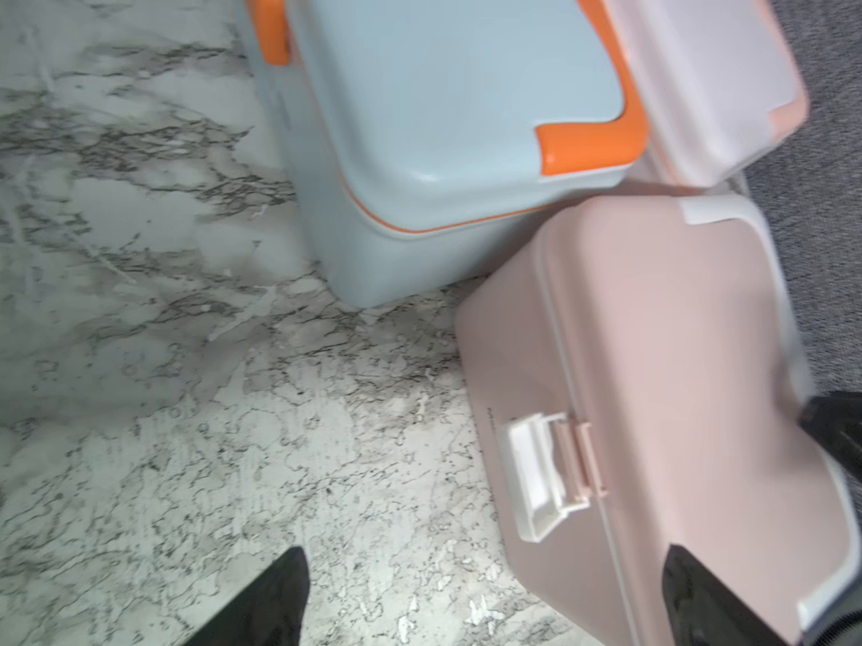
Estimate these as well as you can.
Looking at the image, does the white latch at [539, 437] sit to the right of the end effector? Yes.
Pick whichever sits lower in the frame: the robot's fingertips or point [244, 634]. Point [244, 634].
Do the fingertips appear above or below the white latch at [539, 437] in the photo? Below.
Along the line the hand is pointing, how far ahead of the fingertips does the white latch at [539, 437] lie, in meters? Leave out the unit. 0.067
